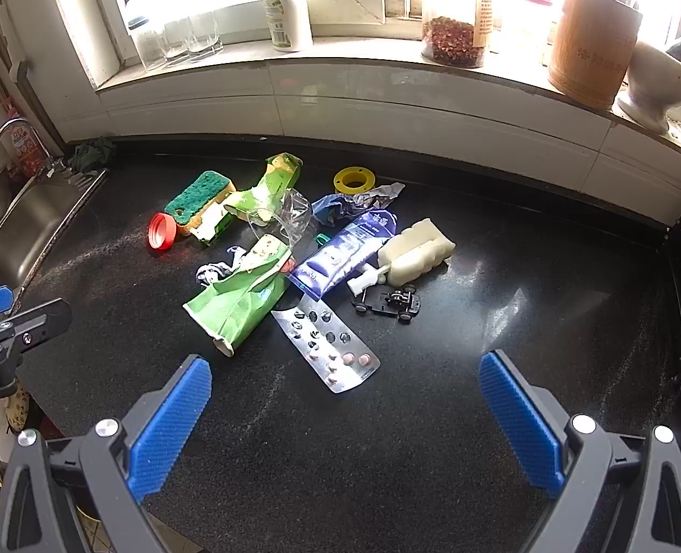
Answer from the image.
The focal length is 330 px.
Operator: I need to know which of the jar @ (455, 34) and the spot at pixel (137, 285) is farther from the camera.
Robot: The spot at pixel (137, 285).
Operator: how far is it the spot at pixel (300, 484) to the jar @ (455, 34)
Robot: About 501 millimeters.
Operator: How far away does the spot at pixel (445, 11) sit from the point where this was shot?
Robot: About 284 millimeters.
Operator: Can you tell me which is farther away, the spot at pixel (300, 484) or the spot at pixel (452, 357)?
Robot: The spot at pixel (452, 357).
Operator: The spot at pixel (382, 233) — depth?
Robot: About 377 millimeters.
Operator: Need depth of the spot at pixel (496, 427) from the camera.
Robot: About 270 millimeters.
